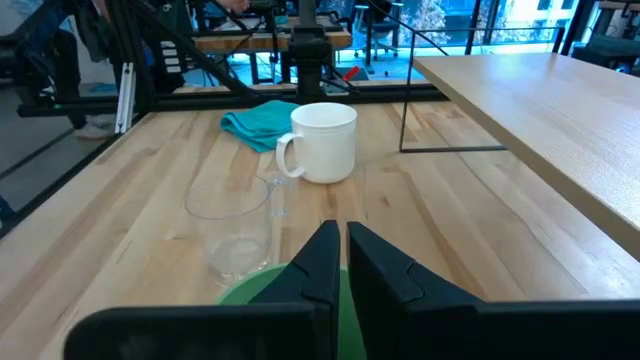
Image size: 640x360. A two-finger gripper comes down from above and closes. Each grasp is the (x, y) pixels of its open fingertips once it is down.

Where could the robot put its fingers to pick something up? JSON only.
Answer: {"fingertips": [[187, 244], [282, 230]]}

